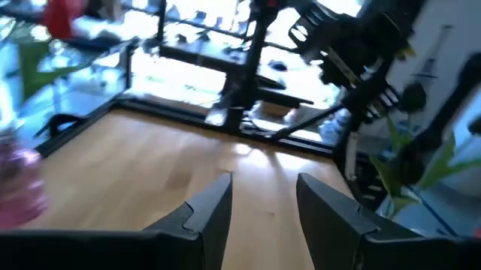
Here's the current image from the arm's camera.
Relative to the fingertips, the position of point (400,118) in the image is higher.
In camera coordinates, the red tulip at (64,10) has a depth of 24.9 cm.
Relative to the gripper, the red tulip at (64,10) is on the left.
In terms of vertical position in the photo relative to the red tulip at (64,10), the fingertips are further down.
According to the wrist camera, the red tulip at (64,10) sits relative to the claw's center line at 9.4 cm up.
